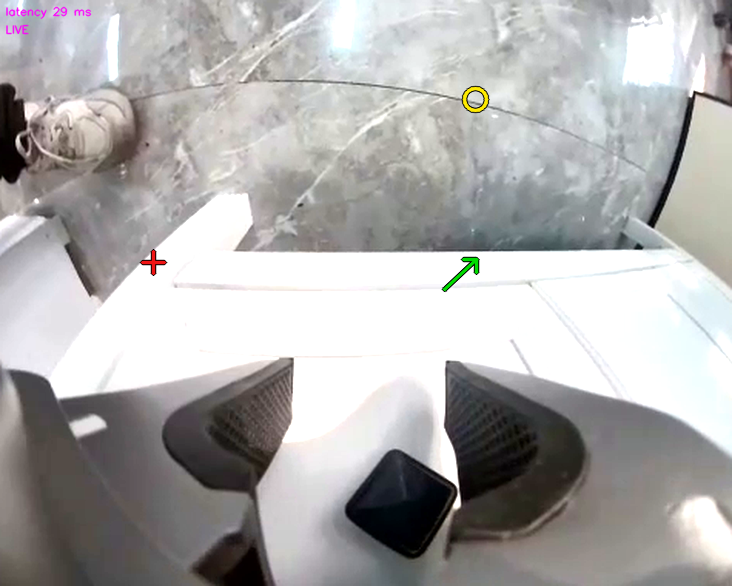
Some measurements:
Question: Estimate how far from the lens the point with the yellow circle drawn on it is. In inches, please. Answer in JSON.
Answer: {"value_in": 9.5}

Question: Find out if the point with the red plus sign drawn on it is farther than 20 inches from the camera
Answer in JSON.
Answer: {"value": false}

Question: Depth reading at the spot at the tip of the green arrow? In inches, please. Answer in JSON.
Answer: {"value_in": 8.4}

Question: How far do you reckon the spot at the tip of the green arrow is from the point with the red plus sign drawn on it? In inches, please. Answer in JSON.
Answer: {"value_in": 12.3}

